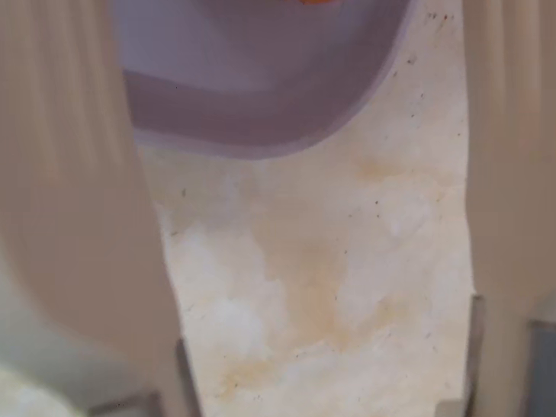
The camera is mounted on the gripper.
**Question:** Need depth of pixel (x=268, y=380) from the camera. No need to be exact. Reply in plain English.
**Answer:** The depth of pixel (x=268, y=380) is 7in.

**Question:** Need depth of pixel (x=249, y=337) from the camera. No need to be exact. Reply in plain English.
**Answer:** The depth of pixel (x=249, y=337) is 6in.

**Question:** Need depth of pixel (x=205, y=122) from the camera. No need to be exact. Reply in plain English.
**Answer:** The depth of pixel (x=205, y=122) is 4in.

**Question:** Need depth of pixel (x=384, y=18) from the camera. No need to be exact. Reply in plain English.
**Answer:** The depth of pixel (x=384, y=18) is 5in.

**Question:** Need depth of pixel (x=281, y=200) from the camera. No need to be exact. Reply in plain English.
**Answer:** The depth of pixel (x=281, y=200) is 6in.

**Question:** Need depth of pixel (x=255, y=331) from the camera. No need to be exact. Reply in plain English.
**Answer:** The depth of pixel (x=255, y=331) is 6in.

